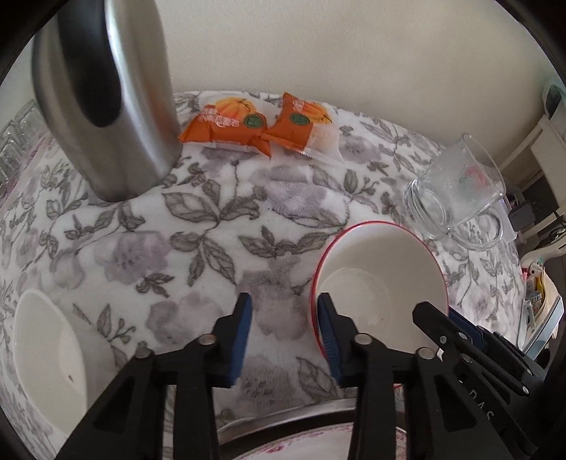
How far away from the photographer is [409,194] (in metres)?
0.227

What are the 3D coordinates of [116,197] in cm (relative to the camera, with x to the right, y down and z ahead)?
(-16.9, -4.7, 17.0)

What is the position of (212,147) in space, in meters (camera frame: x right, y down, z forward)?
(-0.075, -0.104, 0.210)

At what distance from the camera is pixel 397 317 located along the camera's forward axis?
0.539 feet

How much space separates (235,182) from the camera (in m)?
0.200

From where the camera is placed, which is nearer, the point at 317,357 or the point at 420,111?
the point at 317,357

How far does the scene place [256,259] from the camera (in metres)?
0.179

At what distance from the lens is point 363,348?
7.1 cm

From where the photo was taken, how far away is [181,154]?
20.9 centimetres

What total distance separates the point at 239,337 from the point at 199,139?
0.190m

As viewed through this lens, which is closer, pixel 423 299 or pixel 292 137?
pixel 423 299

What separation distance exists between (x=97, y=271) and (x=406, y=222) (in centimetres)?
32.7

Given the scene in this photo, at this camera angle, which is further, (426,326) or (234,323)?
(426,326)

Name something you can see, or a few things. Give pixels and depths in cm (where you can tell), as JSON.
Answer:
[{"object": "plain white bowl", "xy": [46, 357]}, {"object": "floral tabletop", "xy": [198, 226], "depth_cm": 17.6}, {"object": "orange snack packets", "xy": [262, 124], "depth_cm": 19.9}]

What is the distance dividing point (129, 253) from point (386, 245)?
217 mm

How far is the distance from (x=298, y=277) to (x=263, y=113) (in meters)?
0.174

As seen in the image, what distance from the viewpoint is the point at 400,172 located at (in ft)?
0.835

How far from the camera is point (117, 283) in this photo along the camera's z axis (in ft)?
0.487
